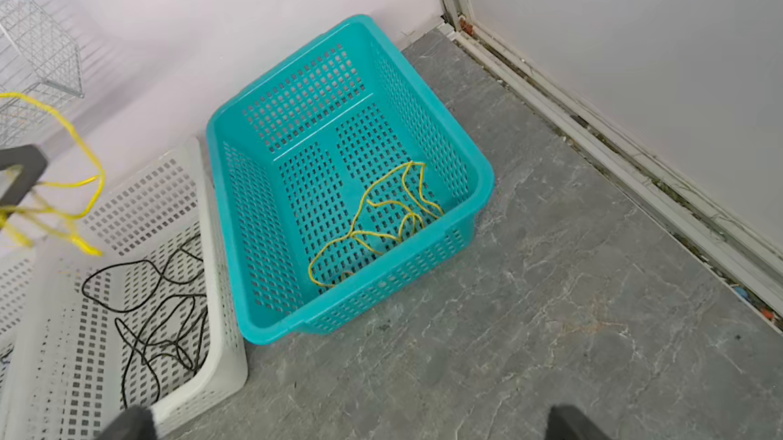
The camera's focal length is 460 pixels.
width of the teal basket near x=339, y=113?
Roughly 26.0 centimetres
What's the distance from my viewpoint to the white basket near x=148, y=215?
Roughly 67.8 centimetres
